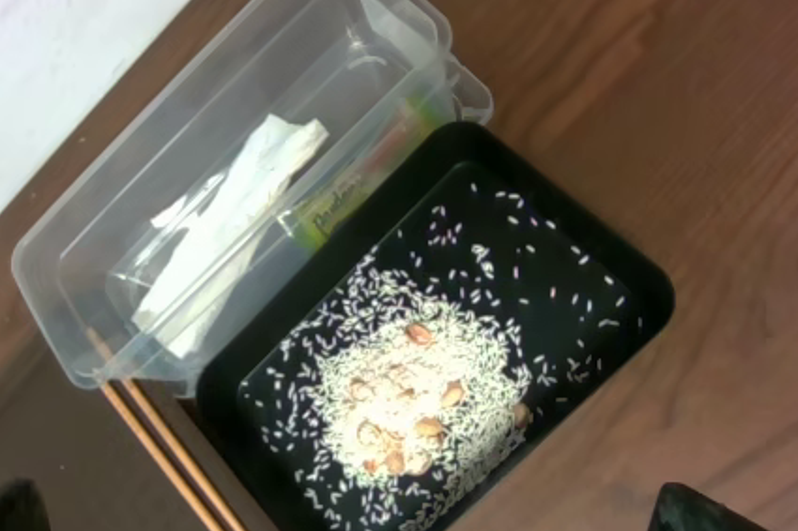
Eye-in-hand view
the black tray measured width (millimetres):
190
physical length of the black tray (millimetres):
287
